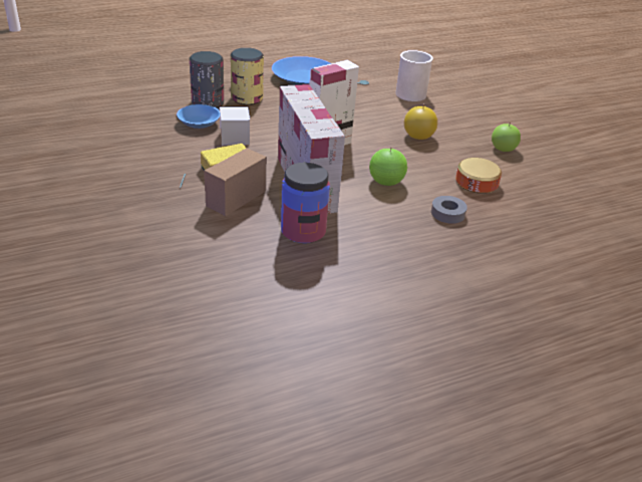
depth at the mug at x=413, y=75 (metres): 1.63
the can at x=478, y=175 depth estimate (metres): 1.33
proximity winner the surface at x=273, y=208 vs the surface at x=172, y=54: surface at x=273, y=208
